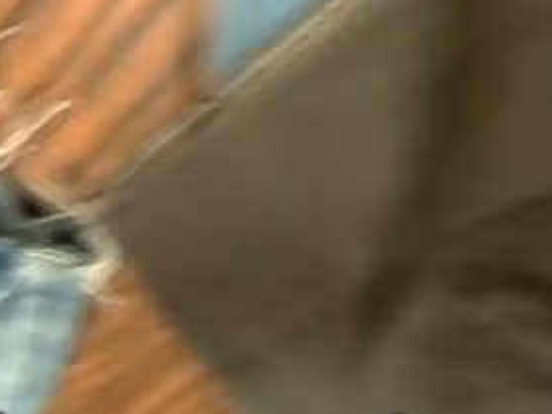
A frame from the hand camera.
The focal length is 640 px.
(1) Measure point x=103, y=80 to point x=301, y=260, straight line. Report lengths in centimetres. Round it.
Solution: Approximately 5 cm.
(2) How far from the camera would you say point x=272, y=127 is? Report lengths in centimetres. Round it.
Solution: Roughly 10 cm from the viewpoint.
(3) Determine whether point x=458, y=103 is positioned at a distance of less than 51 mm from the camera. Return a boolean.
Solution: false
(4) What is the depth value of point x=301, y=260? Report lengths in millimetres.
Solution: It's about 111 mm away.
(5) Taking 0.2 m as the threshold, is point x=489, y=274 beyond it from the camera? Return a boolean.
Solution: false
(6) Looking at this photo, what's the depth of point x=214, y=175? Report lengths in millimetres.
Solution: I'd say 110 mm.
